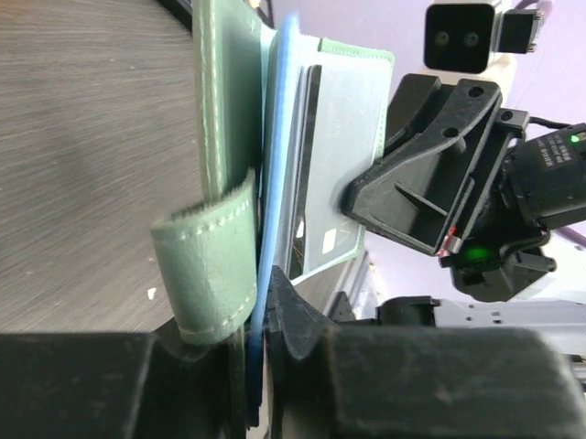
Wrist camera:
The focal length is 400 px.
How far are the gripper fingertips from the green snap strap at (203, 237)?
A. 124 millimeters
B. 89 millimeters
B

